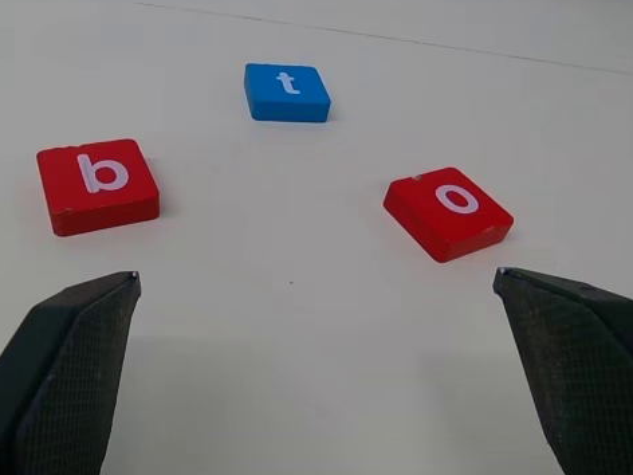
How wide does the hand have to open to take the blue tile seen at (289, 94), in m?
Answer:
0.035
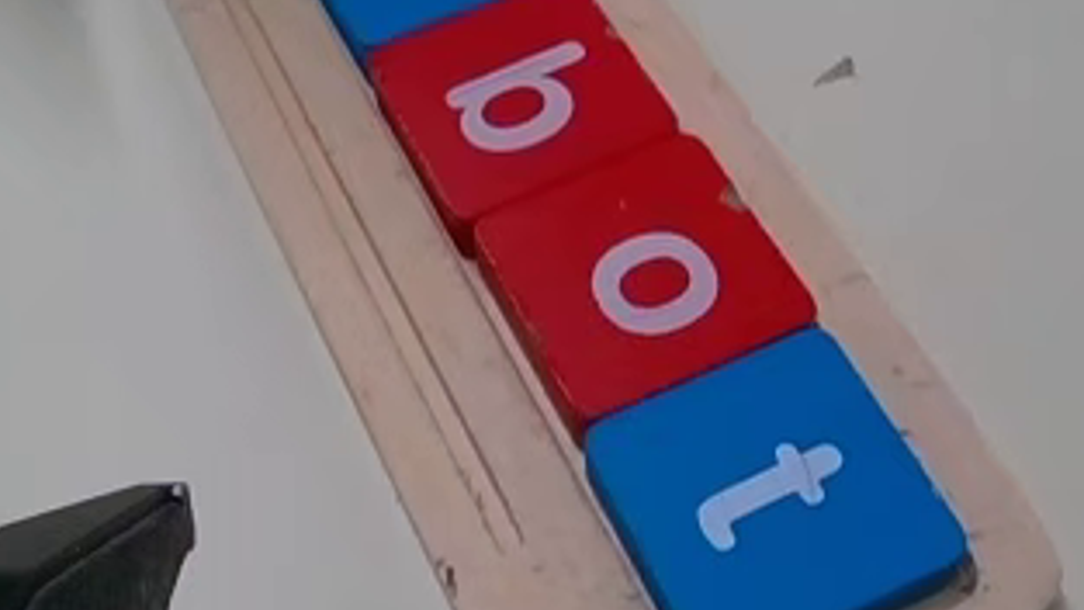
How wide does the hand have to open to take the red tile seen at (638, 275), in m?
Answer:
0.031
